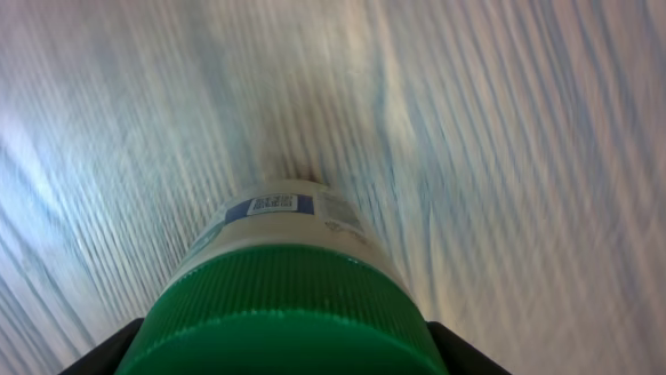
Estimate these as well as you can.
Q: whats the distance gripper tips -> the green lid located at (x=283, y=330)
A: approx 3.7 cm
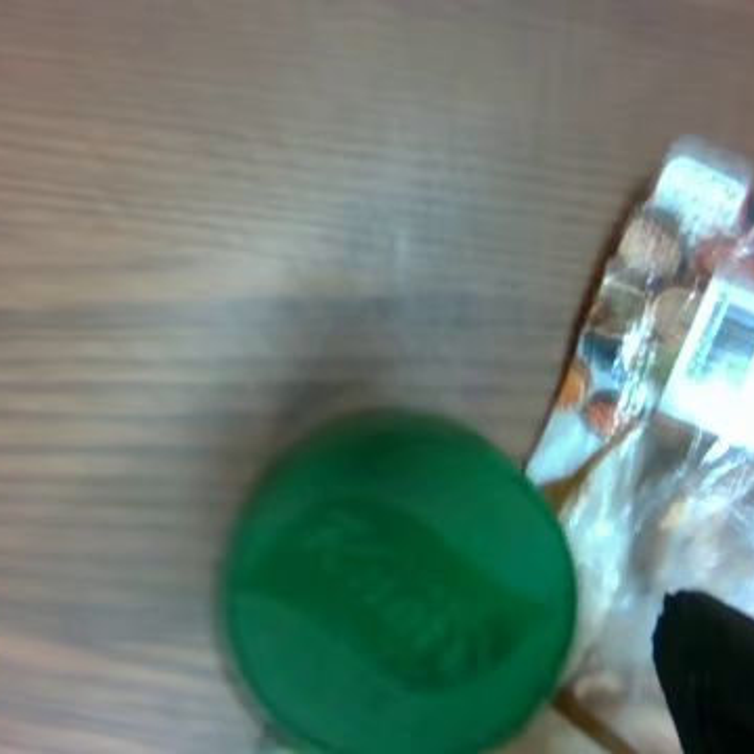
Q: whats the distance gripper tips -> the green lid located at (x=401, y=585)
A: approx 3.2 cm
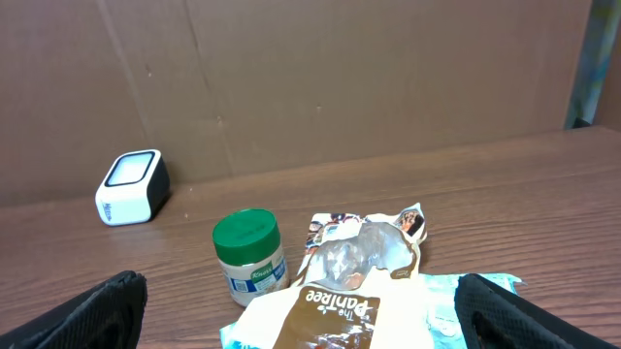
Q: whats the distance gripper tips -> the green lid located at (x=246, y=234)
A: approx 21.8 cm
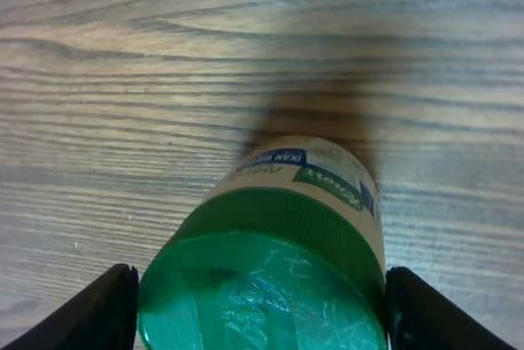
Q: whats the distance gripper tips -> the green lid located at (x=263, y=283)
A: approx 1.4 cm
